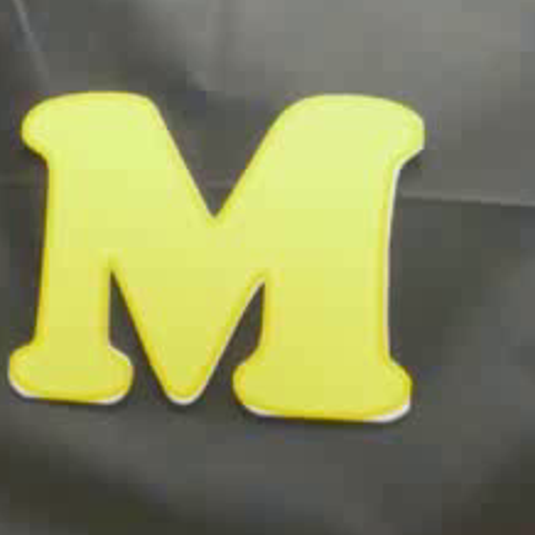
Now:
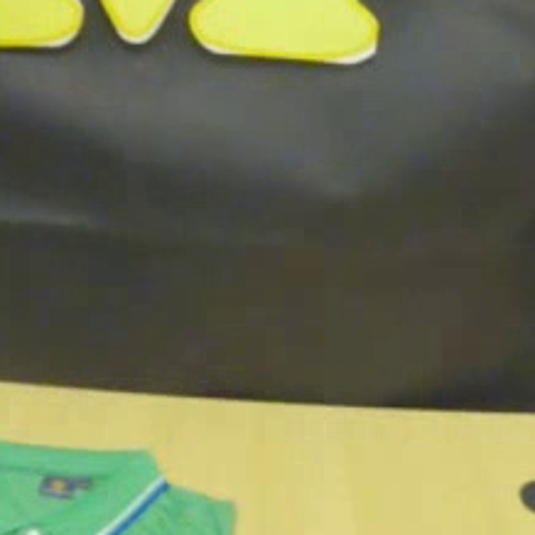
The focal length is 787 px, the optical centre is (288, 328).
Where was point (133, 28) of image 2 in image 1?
[180, 388]
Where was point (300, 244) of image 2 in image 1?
out of view
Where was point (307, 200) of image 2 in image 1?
out of view
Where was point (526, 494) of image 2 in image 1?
out of view
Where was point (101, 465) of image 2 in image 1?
out of view
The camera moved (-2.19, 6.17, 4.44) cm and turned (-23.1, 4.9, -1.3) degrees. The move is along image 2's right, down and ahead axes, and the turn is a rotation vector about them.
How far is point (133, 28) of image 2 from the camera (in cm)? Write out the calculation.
Same point in image 1: (180, 388)
Lens distortion: too large to triangulate
Depth ≈ 59.8 cm
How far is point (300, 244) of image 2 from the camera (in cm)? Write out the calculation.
Same point in image 1: out of view, so can't triangulate
Depth ≈ 68.5 cm
